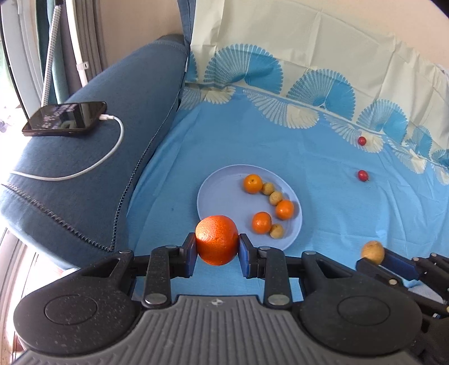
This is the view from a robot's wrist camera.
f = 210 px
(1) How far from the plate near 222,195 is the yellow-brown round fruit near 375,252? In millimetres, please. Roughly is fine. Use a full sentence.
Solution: The estimated distance from the plate near 222,195 to the yellow-brown round fruit near 375,252 is 287 mm.
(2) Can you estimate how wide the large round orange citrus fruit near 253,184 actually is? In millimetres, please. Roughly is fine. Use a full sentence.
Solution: The large round orange citrus fruit near 253,184 is roughly 38 mm across.
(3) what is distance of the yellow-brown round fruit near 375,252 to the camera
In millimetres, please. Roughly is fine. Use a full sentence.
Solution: The camera's distance to the yellow-brown round fruit near 375,252 comes out to 142 mm.
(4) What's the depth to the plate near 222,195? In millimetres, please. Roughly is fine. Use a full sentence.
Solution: The plate near 222,195 has a depth from the camera of 392 mm.
